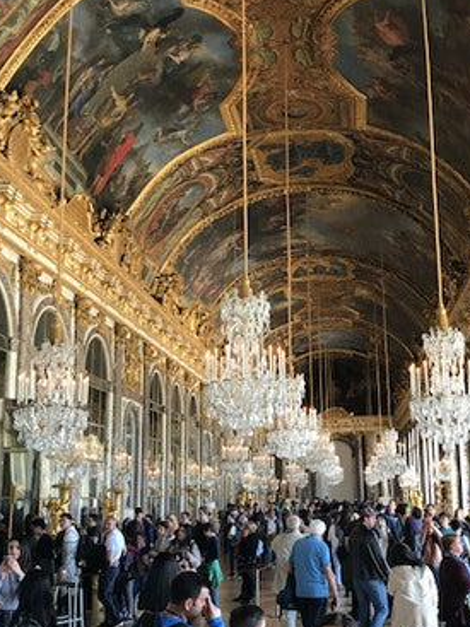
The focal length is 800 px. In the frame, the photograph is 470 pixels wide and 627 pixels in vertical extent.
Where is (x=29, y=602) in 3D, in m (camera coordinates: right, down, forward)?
(-1.18, 1.66, 4.72)

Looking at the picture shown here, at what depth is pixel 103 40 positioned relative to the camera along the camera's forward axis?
45.5 ft

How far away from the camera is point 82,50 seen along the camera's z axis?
13765mm

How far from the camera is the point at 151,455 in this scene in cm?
2251

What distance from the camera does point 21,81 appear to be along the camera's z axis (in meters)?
13.2

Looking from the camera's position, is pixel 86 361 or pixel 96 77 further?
pixel 86 361

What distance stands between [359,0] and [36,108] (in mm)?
5952

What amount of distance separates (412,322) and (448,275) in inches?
399

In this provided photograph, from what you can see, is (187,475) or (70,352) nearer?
(70,352)

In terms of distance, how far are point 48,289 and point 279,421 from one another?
5.52 metres

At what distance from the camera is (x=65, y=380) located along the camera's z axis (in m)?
10.0

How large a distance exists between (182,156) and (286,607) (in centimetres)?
1320

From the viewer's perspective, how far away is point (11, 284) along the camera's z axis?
1387cm

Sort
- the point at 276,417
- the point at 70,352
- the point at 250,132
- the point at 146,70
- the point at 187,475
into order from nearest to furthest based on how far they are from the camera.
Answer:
the point at 70,352 < the point at 276,417 < the point at 146,70 < the point at 250,132 < the point at 187,475

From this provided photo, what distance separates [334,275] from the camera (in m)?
32.3

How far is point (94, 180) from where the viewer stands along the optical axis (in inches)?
672

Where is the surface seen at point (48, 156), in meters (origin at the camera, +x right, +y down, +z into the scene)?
(-3.40, -2.88, 14.85)

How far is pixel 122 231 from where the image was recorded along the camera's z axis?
61.7 ft

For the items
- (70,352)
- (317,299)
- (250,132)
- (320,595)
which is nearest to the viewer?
(320,595)

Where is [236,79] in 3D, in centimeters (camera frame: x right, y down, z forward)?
(4, -493, 1688)

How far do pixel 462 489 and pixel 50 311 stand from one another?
14.5 metres

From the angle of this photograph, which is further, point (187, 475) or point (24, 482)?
point (187, 475)

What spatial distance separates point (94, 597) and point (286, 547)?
5.78m
